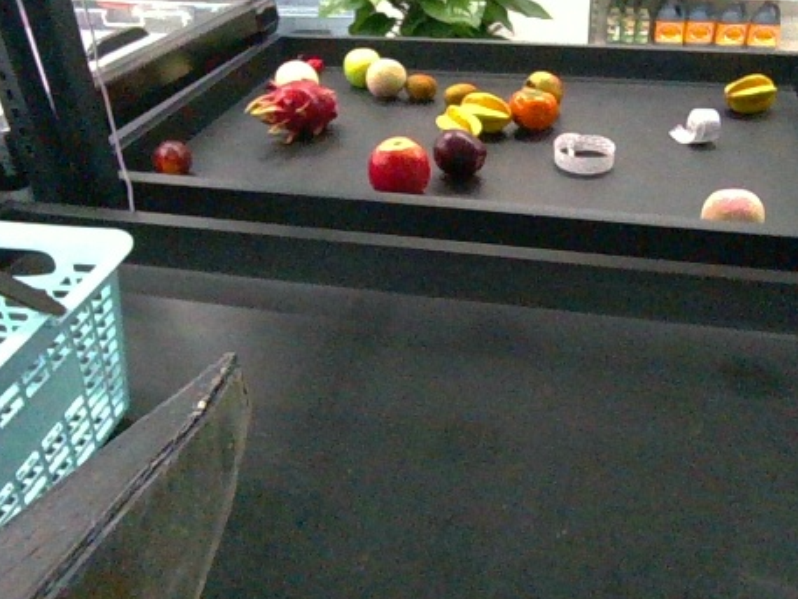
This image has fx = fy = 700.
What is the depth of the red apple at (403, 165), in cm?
103.2
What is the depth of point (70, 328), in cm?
54.3
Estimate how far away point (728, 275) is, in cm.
76.1
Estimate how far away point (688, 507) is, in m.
0.592
